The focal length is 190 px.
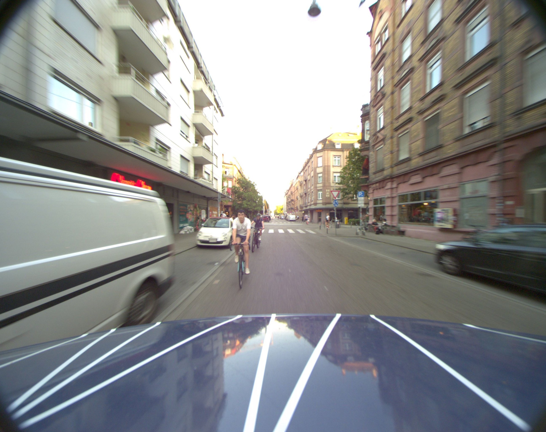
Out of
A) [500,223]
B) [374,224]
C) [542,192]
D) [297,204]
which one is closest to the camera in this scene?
[542,192]

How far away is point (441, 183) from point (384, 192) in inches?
207

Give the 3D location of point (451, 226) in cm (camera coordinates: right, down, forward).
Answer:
(881, 42, 952)

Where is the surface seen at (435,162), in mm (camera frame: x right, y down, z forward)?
(9112, -3120, 10856)

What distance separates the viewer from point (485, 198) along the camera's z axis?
8374 millimetres

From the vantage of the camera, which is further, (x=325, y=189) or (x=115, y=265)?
(x=325, y=189)

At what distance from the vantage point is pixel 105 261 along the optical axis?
6.83ft

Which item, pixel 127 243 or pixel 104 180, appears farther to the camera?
pixel 104 180

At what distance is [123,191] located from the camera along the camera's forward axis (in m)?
8.91

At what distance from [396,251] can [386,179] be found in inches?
317

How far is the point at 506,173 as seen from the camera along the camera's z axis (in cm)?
750

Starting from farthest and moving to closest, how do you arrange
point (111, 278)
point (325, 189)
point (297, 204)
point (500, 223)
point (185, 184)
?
point (297, 204)
point (325, 189)
point (185, 184)
point (500, 223)
point (111, 278)

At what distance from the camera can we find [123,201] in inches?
100

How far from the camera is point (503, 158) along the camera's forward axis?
25.2ft

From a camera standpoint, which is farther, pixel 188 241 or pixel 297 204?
pixel 297 204

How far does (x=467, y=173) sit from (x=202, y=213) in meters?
19.3

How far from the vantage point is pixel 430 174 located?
11.2 meters

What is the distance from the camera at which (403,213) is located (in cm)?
1415

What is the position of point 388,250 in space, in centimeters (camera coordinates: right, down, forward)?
(563, 160, 945)

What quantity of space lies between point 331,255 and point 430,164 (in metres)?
8.57

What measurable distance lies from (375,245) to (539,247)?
25.7ft

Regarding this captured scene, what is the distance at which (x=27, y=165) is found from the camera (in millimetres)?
5542

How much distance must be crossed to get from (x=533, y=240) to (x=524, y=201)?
6.01 metres
